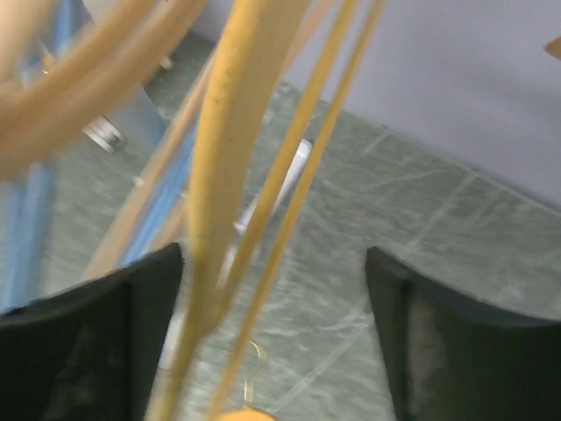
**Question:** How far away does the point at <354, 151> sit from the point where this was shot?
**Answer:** Roughly 0.552 m.

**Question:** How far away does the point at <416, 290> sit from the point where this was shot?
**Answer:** Roughly 0.091 m.

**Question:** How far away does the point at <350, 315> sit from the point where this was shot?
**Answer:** Roughly 0.483 m.

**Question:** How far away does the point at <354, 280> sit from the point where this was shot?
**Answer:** Roughly 0.497 m.

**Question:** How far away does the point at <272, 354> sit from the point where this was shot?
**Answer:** Roughly 0.469 m.

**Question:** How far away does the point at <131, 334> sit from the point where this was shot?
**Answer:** Roughly 0.102 m.

